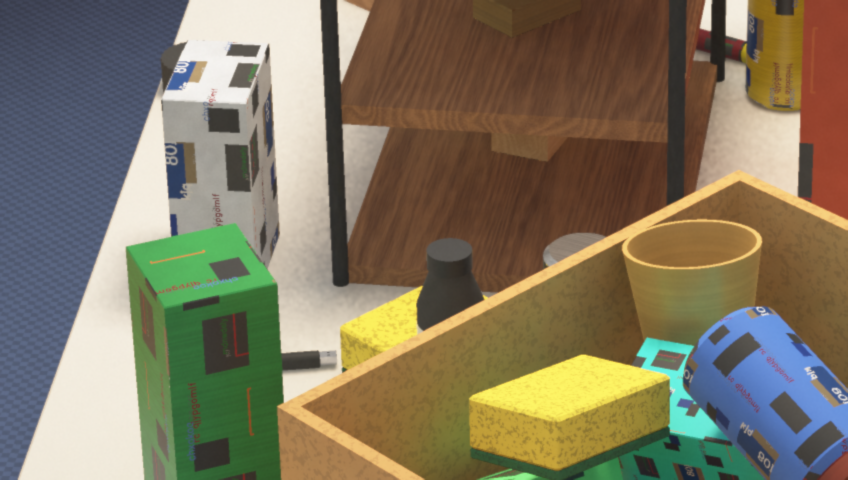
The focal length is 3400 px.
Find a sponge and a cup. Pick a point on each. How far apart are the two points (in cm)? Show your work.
Sponge: at (569, 417), depth ≈ 196.4 cm
Cup: at (691, 276), depth ≈ 209.5 cm
Difference in the image plane ≈ 11.4 cm
Depth difference = 209.5 − 196.4 = 13.1 cm
Total distance = √(difference in the image plane² + depth difference²) = √(11.4² + 13.1²) = 17.4 cm
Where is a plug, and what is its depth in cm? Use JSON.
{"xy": [308, 359], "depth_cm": 234.7}
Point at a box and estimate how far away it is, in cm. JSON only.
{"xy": [222, 142], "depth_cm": 237.4}
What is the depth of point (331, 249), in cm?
243.7
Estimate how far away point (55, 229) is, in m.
3.911
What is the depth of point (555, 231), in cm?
247.8
